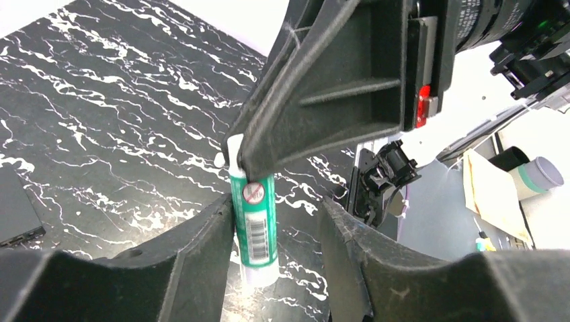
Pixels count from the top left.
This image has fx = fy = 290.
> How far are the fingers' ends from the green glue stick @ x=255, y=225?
23 millimeters.
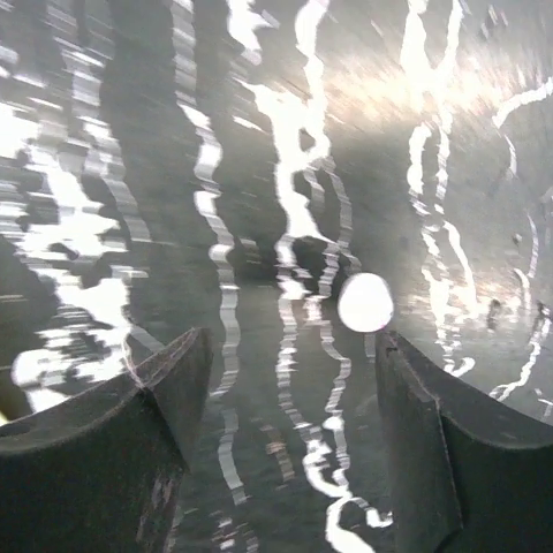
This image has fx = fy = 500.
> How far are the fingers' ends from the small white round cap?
62 millimeters.
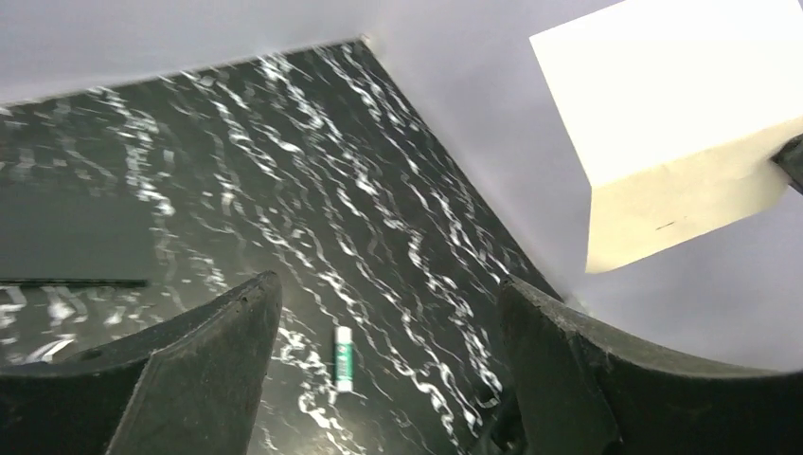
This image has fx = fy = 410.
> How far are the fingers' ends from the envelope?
140 millimeters.
